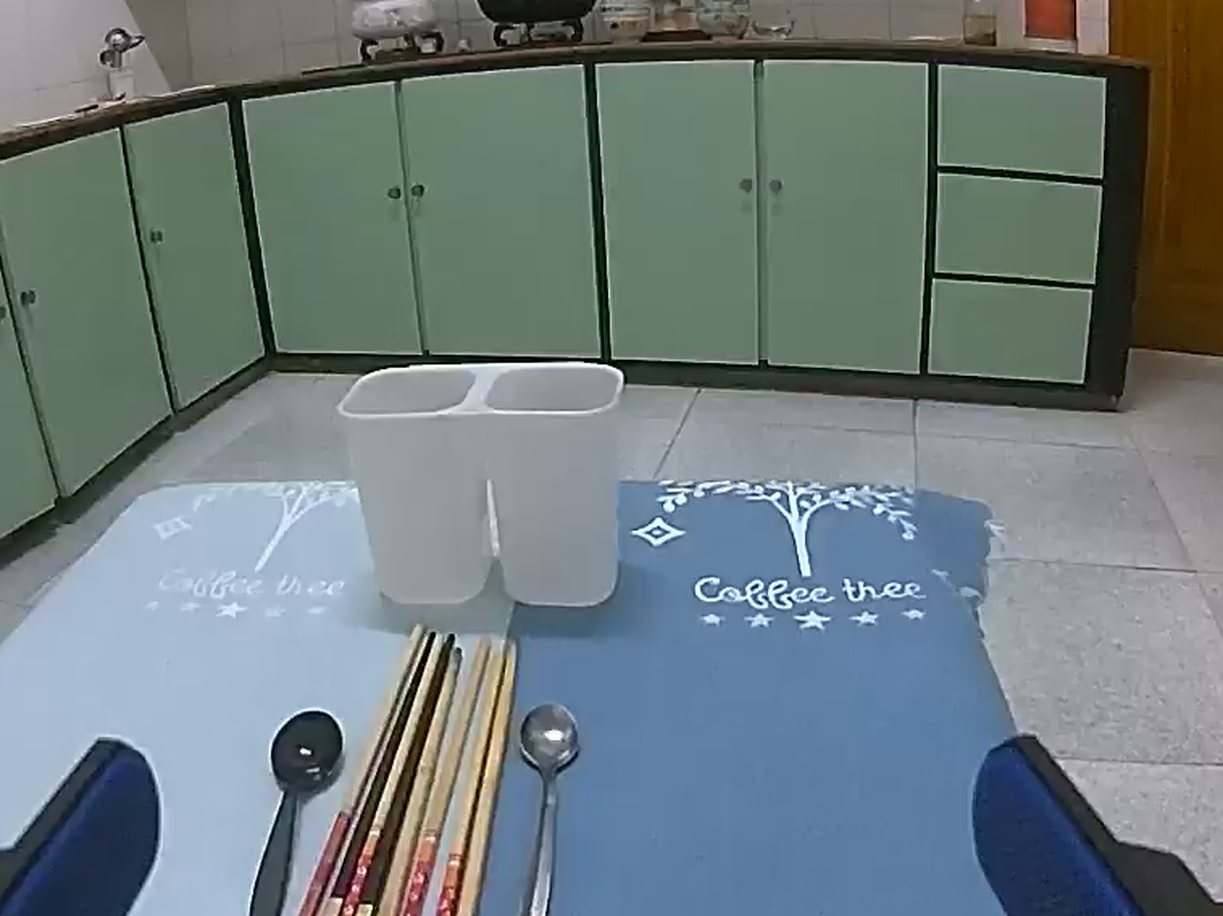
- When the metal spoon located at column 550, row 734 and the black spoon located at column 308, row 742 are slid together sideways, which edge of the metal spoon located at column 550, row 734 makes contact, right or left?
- left
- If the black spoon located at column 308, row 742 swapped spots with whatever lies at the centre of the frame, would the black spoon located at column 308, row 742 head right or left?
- right
